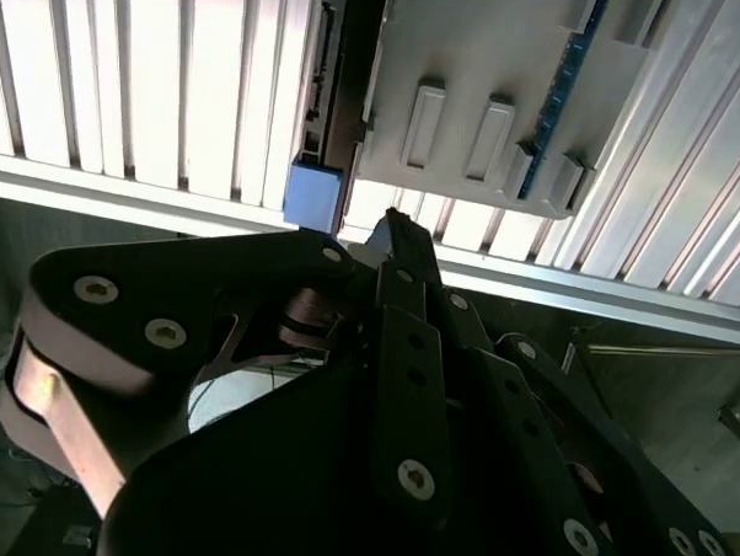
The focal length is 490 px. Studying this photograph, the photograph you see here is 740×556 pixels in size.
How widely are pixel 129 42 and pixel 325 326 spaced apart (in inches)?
11.60

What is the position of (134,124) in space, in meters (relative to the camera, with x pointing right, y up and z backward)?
(-0.167, 0.109, -0.342)

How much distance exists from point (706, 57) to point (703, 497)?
1990mm

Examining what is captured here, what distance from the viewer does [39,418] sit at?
3.34 inches

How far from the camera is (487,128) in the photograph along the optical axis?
1.061 feet

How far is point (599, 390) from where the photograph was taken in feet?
3.752

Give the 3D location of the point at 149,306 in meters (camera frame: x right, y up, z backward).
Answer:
(-0.036, -0.005, -0.079)

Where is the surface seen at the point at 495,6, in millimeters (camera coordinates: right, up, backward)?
(76, 163, -291)

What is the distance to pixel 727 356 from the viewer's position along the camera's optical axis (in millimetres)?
1347

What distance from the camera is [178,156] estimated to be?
35.6 centimetres

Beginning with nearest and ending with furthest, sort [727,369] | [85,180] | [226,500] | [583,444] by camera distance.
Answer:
[226,500]
[583,444]
[85,180]
[727,369]

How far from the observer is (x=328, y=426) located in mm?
78

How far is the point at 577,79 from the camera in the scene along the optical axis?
31.2 cm

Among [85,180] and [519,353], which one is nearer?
[519,353]

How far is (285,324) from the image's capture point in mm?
113

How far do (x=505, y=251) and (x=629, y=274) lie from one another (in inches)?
4.17

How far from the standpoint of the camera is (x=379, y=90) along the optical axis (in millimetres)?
316

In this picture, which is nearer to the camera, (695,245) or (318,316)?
(318,316)

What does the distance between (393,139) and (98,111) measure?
0.207 metres

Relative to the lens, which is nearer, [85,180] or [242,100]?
[242,100]

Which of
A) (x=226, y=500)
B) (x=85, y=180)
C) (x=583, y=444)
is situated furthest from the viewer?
(x=85, y=180)

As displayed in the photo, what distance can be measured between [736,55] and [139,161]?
410 mm

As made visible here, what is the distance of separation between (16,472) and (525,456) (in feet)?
7.743
